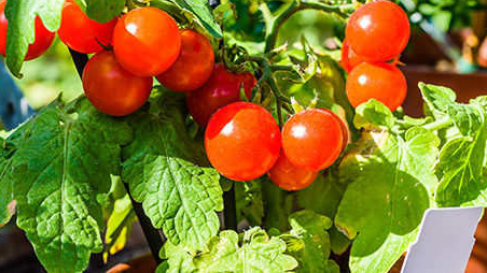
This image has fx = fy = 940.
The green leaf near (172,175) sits 36.9 centimetres from the camera.
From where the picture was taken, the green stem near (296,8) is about 42.4 centimetres away.
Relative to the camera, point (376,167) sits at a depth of 39.7 centimetres.
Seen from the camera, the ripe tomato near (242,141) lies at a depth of 34.7 centimetres.
